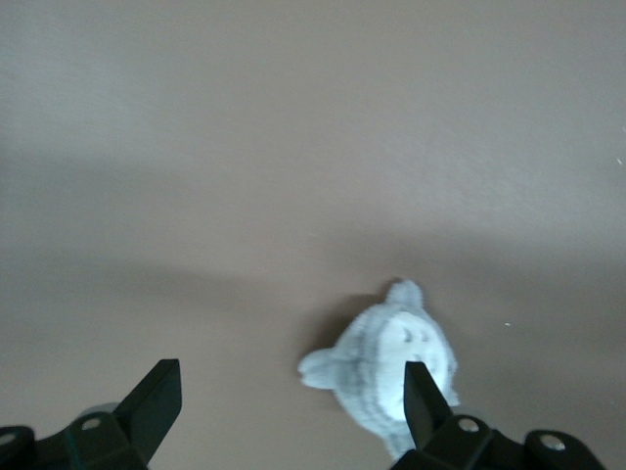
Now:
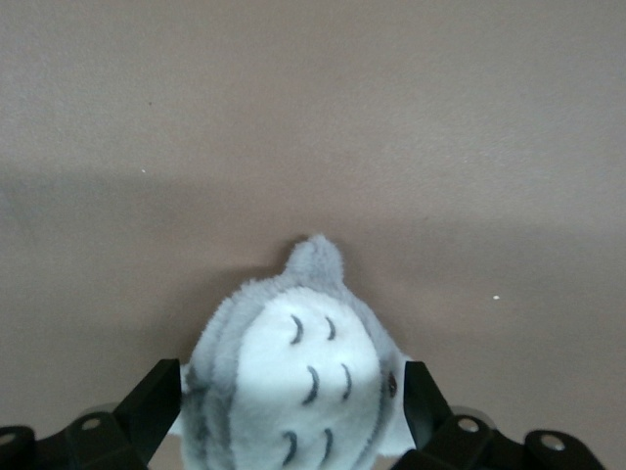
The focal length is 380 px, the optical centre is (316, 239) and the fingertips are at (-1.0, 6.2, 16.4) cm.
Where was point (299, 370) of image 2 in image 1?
[409, 354]
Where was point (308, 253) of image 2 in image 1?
[404, 291]
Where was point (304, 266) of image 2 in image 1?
[403, 299]
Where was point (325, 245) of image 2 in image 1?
[413, 286]
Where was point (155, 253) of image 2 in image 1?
[314, 281]
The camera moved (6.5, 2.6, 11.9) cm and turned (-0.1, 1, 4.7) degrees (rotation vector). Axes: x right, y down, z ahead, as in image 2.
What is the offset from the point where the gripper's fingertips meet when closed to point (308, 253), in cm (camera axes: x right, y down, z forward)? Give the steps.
Same point in image 1: (404, 291)
Lens distortion: small
With the camera's turn undone = (404, 291) rotated by (0.1, -1, -4.7) degrees = (401, 283)
Disparity in x = 401 − 308 = 93 px
Pixels from centre = 401 − 316 = 85 px
Depth = (focal length × move right − pixels from centre × move ahead) ÷ disparity = (380 × 6.5 − 85 × 11.9) ÷ 93 = (2470 − 1011.5) ÷ 93 = 1458.5 ÷ 93 = 15.7 cm
Right of the camera = (x − centre x) × depth ÷ focal length = (308 − 316) × 15.7 ÷ 380 = -0.3 cm
Down from the camera = (y − centre y) × depth ÷ focal length = (253 − 239) × 15.7 ÷ 380 = 0.6 cm
From the fingertips = (right, down, depth) − fingertips = (-0.3, 0.6, 15.7) − (-1.0, 6.2, 16.4) = (0.7, -5.6, -0.7) cm
Would the fingertips close on that exact spot? no
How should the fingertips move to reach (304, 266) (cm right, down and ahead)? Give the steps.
Same point in image 1: (403, 299)
Lens distortion: small
With the camera's turn undone = (403, 299) rotated by (0.1, -1, -4.7) degrees = (401, 291)
Disparity in x = 401 − 304 = 97 px
Pixels from centre = 401 − 316 = 85 px
Depth = (focal length × move right − pixels from centre × move ahead) ÷ disparity = (380 × 6.5 − 85 × 11.9) ÷ 97 = (2470 − 1011.5) ÷ 97 = 1458.5 ÷ 97 = 15.0 cm
Right of the camera = (x − centre x) × depth ÷ focal length = (304 − 316) × 15.0 ÷ 380 = -0.5 cm
Down from the camera = (y − centre y) × depth ÷ focal length = (266 − 239) × 15.0 ÷ 380 = 1.1 cm
From the fingertips = (right, down, depth) − fingertips = (-0.5, 1.1, 15.0) − (-1.0, 6.2, 16.4) = (0.5, -5.1, -1.4) cm
Would the fingertips close on that exact spot? no
